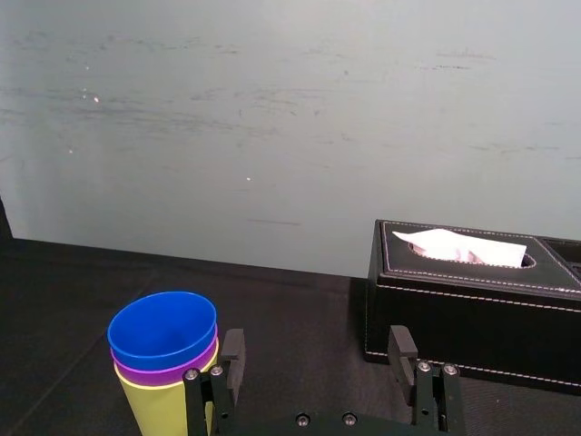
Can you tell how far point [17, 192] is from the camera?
84.7 cm.
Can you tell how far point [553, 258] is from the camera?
33.6 cm.
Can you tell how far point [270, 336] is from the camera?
36.4 cm.
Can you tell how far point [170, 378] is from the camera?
20.3 cm.
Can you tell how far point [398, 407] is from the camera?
29.1 cm.
